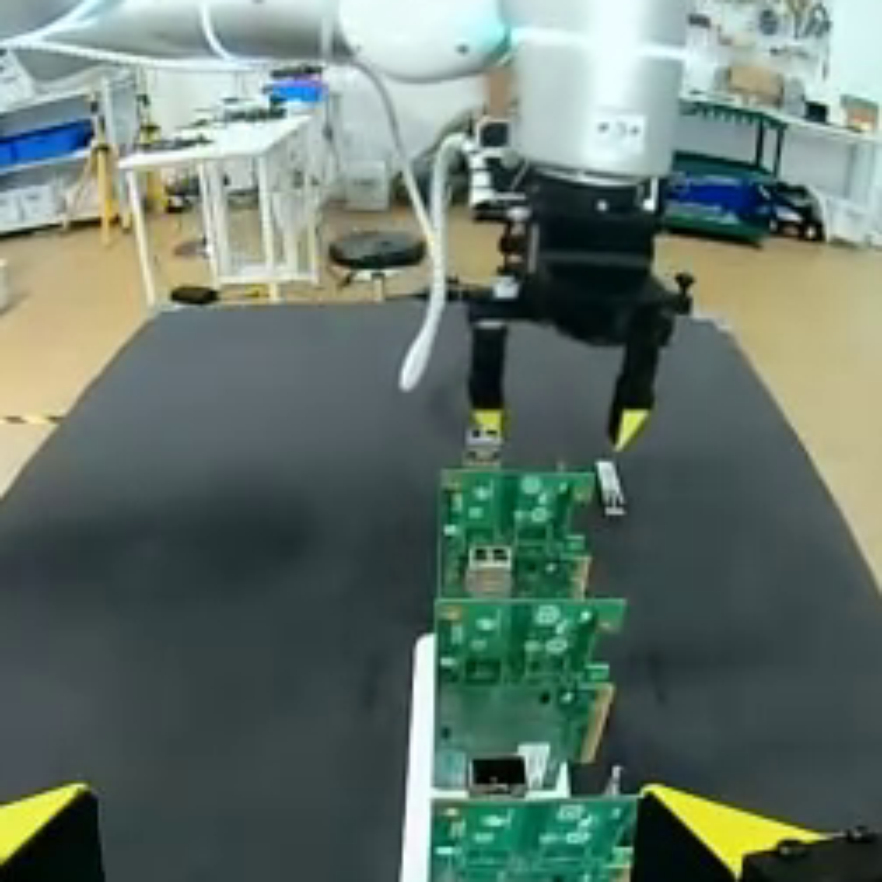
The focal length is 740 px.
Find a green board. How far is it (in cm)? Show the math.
Location: (516, 544)
Opposite edges: (442, 533), (579, 533)
Span in the image = 579 - 442 = 137 px
Actual span ≈ 6.0 cm
Depth = focal length × actual span / span in the image = 740 × 6.0 / 137 = 32.4 cm
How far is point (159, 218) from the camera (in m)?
3.622
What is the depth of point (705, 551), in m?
0.477
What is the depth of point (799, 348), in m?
2.369
